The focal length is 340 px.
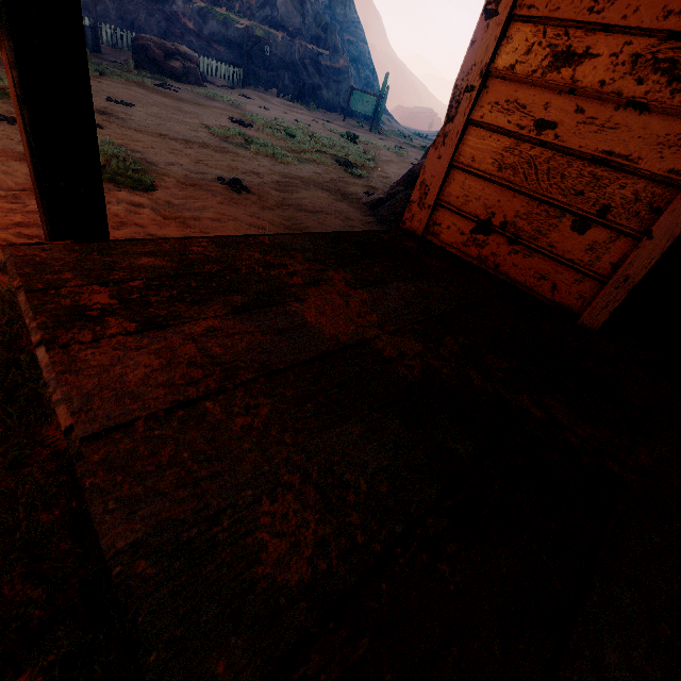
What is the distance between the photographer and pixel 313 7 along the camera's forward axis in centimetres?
2772

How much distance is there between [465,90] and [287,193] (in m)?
4.70

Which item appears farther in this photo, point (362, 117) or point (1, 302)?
point (362, 117)

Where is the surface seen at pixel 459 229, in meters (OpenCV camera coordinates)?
(0.70, -0.66, 2.02)

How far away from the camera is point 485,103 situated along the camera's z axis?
69.3 inches

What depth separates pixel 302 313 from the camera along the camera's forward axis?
1.06m

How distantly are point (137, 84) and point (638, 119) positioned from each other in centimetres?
1420

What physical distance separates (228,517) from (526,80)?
2.13 meters

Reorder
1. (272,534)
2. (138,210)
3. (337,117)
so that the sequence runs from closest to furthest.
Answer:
(272,534) < (138,210) < (337,117)

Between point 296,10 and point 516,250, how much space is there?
35.5 m

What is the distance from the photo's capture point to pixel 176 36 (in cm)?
2169

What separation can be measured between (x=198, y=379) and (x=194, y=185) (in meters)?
5.17

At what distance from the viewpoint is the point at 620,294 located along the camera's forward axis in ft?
4.78

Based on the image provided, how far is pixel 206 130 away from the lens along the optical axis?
866 cm

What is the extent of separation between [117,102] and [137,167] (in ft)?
17.9

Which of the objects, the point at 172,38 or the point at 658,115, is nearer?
the point at 658,115

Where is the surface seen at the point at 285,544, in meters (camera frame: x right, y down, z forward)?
(-0.08, 0.31, 0.52)

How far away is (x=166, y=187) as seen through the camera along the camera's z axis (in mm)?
4602

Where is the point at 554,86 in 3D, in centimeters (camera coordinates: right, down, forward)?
(97, -115, 154)

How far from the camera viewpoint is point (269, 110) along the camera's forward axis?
1593 centimetres

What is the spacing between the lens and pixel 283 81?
24.1 meters

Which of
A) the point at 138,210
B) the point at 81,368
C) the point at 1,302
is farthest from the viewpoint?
the point at 138,210

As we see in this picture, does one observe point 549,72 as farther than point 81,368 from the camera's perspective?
Yes
